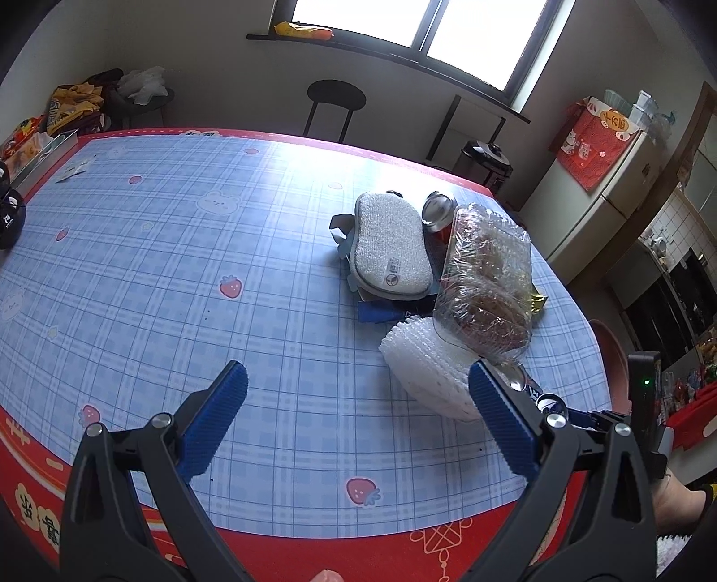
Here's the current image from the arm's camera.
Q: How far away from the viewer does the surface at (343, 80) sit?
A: Maybe 99.2 centimetres.
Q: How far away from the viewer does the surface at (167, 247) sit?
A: Maybe 27.0 centimetres.
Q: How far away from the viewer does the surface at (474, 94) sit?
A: Maybe 109.3 centimetres.
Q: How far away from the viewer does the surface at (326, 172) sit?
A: Maybe 45.0 centimetres.
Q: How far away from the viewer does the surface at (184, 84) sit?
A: Maybe 79.9 centimetres.
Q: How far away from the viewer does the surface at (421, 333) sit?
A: Maybe 23.1 centimetres.
